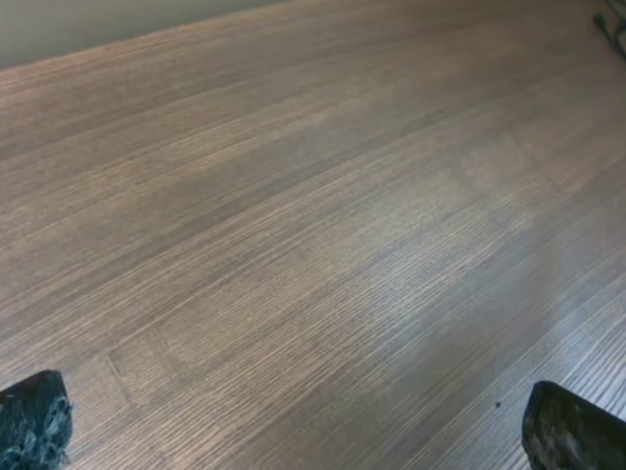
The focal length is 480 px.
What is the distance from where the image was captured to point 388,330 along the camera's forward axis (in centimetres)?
39.2

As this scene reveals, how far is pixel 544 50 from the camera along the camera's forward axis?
0.67 m

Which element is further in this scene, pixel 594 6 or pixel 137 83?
pixel 594 6

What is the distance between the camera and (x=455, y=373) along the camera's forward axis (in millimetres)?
389

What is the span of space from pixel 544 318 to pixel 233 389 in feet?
0.95

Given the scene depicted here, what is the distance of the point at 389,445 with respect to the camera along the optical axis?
0.35m

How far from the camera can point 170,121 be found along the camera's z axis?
1.447 ft

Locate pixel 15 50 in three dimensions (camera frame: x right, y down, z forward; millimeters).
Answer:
(-277, -171, 433)

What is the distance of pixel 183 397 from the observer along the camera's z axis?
32.6 cm

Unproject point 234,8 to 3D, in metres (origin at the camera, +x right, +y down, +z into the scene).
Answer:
(-0.093, -0.270, 0.562)

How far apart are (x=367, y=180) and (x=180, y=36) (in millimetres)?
253

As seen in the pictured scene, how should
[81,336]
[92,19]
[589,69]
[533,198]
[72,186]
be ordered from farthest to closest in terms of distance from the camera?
[589,69], [533,198], [92,19], [72,186], [81,336]

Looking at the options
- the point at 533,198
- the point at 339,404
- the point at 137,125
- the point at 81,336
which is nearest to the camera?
the point at 81,336

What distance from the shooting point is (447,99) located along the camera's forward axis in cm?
56.2

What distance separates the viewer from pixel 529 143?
0.56 m

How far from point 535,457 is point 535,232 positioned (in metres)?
0.44

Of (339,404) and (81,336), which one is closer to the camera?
(81,336)

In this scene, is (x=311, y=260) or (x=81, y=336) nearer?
(x=81, y=336)

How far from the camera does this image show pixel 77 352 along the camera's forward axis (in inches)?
12.70

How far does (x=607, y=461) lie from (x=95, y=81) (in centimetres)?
48.0

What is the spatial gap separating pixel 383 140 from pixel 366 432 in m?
0.29

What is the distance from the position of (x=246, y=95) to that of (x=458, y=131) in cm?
23.9

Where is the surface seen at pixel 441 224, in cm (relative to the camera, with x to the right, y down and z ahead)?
(12.3, -1.0, 46.3)
